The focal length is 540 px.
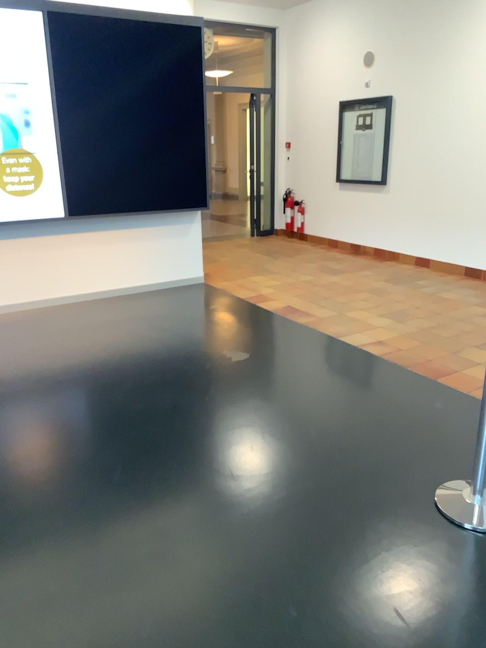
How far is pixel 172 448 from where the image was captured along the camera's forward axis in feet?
9.37

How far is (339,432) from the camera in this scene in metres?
2.99

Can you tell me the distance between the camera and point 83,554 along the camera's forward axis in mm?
2117

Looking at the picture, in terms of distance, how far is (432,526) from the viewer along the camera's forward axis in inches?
88.6

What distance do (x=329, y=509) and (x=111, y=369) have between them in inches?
79.9

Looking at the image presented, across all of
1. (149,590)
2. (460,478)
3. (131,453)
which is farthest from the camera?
(131,453)

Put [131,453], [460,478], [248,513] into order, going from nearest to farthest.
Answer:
1. [248,513]
2. [460,478]
3. [131,453]

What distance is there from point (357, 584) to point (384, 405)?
4.89 feet

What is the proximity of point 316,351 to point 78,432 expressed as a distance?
1.90 m

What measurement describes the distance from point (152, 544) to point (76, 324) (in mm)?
2946

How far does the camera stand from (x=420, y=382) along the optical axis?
3625 mm

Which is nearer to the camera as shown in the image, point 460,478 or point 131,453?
point 460,478

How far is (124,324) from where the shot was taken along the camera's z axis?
4.75 metres

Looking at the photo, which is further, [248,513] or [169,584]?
[248,513]

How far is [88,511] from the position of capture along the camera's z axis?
7.76ft

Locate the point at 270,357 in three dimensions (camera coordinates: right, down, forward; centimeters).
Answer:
(22, 30, 405)

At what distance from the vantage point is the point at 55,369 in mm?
3875

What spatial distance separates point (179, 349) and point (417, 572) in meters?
2.55

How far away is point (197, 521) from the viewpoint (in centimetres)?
230

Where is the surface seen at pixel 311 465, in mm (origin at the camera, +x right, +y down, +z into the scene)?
(343, 736, 2684)

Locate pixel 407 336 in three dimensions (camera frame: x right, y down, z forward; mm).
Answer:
(1359, 162, 4453)

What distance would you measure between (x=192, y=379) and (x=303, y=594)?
192 cm
